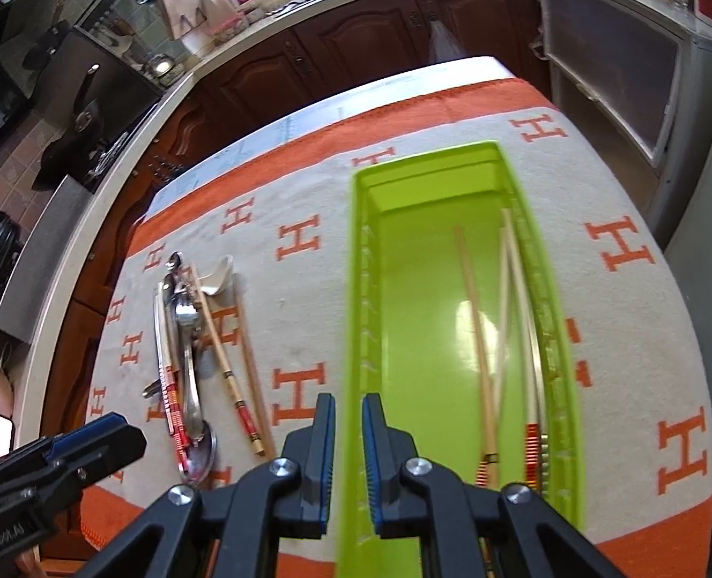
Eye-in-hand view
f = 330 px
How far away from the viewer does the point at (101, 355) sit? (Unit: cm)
37.7 centimeters
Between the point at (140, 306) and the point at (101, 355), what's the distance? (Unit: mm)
118 millimeters
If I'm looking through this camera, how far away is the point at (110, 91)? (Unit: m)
0.658 meters
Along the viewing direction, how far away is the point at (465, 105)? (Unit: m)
0.316 meters
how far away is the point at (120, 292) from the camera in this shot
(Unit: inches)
16.9 inches
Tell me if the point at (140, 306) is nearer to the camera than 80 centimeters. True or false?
true
